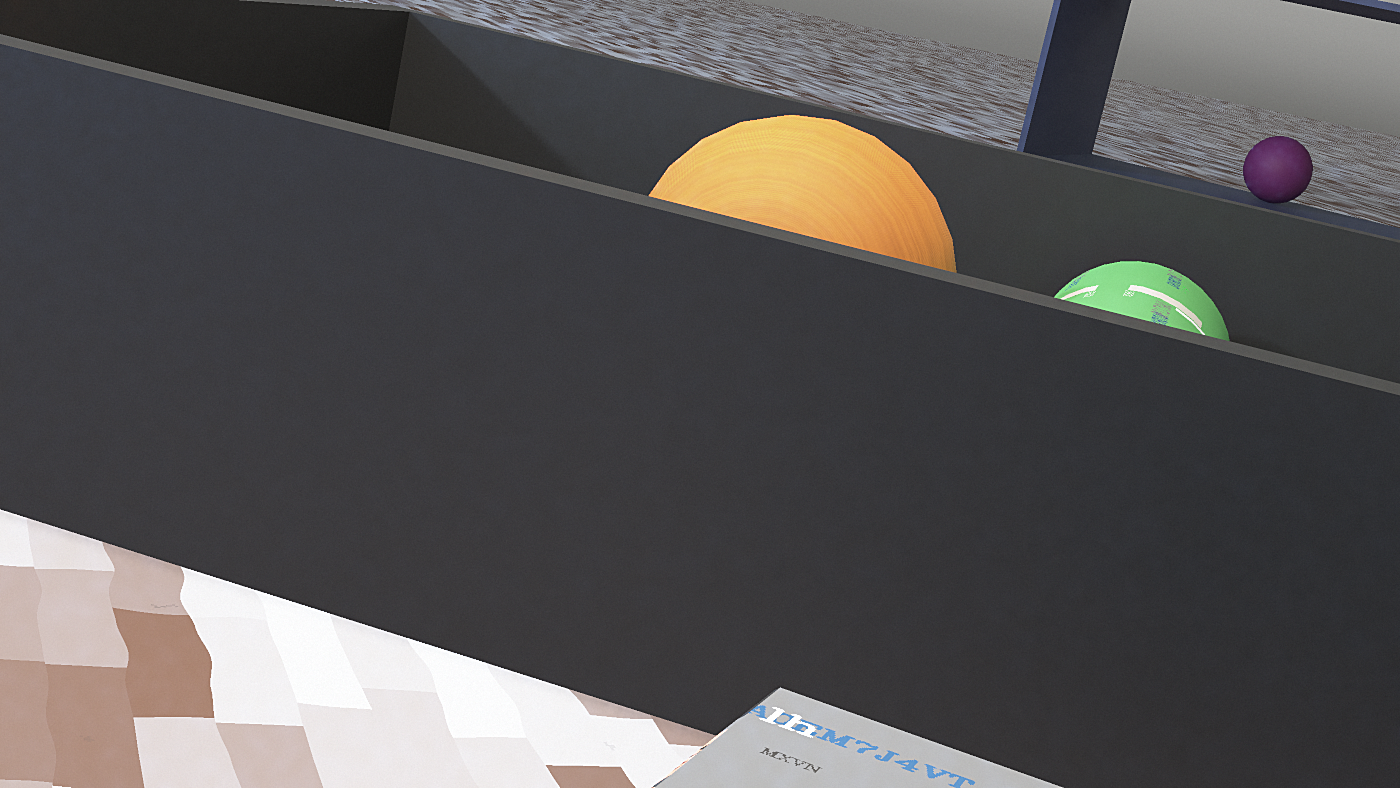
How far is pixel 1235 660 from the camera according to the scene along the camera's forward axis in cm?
26.5

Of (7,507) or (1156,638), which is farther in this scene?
(7,507)

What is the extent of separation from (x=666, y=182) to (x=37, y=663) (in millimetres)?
210

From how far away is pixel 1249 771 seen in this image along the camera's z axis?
26.7 cm

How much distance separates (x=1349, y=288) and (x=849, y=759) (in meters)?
0.383

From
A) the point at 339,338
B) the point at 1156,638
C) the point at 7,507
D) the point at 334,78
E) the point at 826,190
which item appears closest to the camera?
the point at 1156,638

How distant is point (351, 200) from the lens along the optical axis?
29.1 cm

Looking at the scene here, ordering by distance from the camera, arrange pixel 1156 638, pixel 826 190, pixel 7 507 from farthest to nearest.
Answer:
pixel 826 190 → pixel 7 507 → pixel 1156 638

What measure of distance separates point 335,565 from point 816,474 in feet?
0.260

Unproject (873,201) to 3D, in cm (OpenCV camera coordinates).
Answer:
(3.8, -4.2, 41.9)

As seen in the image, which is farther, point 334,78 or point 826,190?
point 334,78

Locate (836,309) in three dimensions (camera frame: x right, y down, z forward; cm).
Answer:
(1.9, -1.2, 27.3)

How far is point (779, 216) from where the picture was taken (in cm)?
41.5

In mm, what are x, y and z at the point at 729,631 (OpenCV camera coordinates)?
(4, 35, 285)

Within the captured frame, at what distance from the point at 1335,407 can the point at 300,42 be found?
1.148 feet

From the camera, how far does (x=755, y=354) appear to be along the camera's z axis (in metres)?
0.277

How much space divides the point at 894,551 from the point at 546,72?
1.106 feet

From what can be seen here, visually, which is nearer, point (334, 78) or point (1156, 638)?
point (1156, 638)

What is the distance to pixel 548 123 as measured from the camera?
1.918 ft

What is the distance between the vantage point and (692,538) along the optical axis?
0.284 metres

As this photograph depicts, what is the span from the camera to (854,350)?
0.273 meters

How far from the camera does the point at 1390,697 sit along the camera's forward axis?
0.854 feet

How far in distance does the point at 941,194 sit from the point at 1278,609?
306mm
